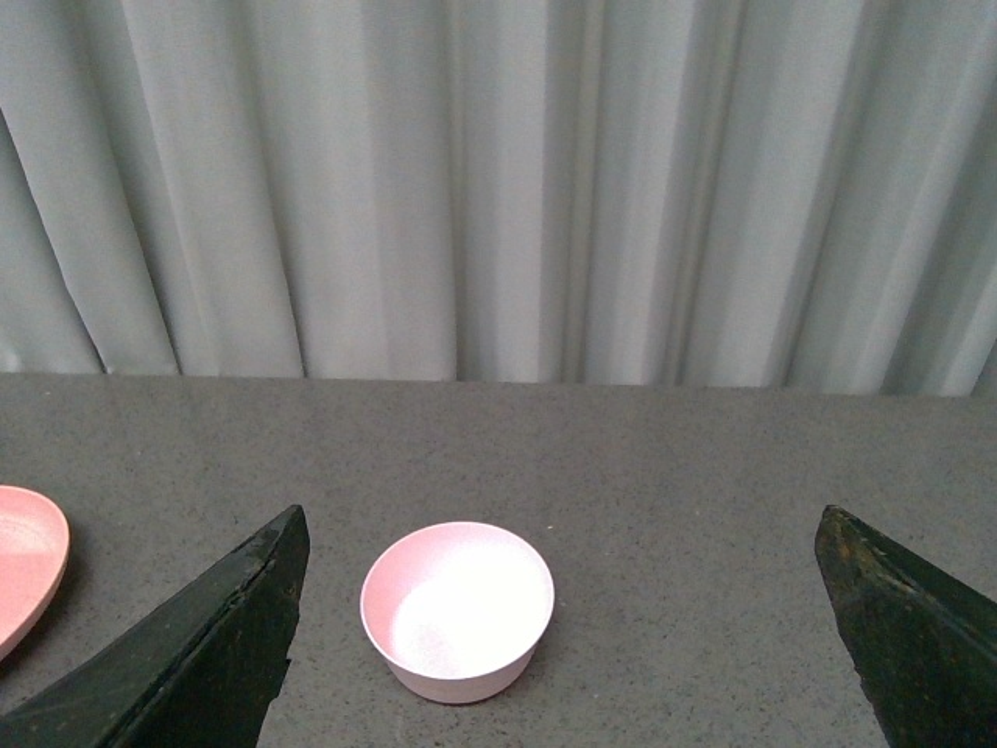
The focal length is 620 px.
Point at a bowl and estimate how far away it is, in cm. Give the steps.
Position in the image: (457, 611)
Edge pixels: (393, 672), (524, 540)
Size in pixels = √((524 - 393)² + (672 - 540)²) = 186 px
True size ≈ 12.2 cm
Depth = focal length × true size / size in pixels = 620 × 12.2 / 186 = 40.7 cm
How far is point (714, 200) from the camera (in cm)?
65.3
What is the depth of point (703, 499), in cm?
54.2
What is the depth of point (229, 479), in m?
0.563
